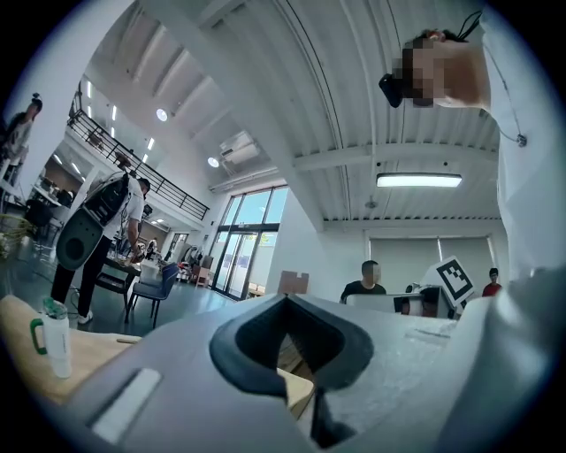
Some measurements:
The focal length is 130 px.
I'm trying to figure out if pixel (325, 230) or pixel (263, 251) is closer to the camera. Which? Pixel (325, 230).
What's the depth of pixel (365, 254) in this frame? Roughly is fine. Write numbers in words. Two hundred sixty-one centimetres.
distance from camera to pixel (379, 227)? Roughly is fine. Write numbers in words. Two hundred sixty-eight centimetres.
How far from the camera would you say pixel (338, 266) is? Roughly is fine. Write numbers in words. Two hundred seventy-seven centimetres.
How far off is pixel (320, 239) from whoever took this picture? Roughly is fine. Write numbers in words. Three hundred twenty-three centimetres.
